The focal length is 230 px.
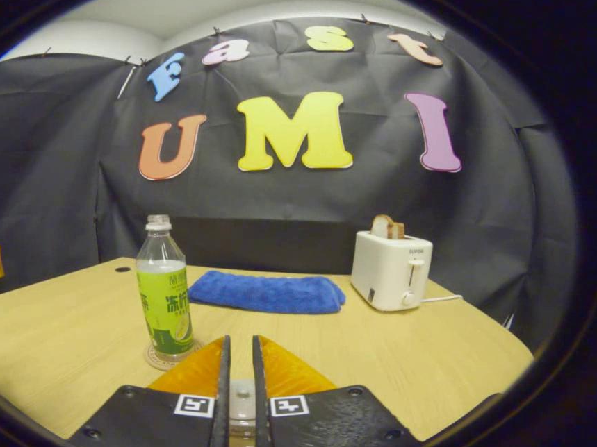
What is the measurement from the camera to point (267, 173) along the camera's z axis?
2.426 feet

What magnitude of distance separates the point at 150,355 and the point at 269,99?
899 millimetres

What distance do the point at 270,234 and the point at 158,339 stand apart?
565mm

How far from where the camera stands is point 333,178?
0.701 metres

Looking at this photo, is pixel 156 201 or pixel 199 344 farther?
pixel 156 201

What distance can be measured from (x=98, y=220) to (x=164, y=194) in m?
0.438

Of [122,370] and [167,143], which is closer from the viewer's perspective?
[122,370]

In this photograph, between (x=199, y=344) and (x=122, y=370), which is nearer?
(x=122, y=370)

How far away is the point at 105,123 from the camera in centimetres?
79.5

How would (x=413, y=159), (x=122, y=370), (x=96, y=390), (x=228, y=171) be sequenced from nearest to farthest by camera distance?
(x=96, y=390), (x=122, y=370), (x=413, y=159), (x=228, y=171)

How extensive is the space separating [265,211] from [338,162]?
0.296 metres

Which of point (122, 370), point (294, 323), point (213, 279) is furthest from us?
point (213, 279)

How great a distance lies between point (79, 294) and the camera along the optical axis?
1.098 feet

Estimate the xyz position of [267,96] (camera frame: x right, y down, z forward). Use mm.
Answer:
(-74, -542, 735)

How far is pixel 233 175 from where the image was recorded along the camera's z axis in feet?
2.483

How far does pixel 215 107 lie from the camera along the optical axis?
0.779m

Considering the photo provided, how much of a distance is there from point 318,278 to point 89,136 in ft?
4.187

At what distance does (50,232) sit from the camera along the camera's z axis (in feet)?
1.756

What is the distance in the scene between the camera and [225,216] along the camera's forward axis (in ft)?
2.490

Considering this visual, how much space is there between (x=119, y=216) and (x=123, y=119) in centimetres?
62.0

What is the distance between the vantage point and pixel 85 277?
0.461 meters

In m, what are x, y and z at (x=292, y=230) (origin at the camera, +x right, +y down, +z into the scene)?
(-0.019, 0.022, 0.733)

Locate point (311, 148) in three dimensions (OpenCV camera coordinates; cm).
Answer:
(5.4, -27.3, 71.0)
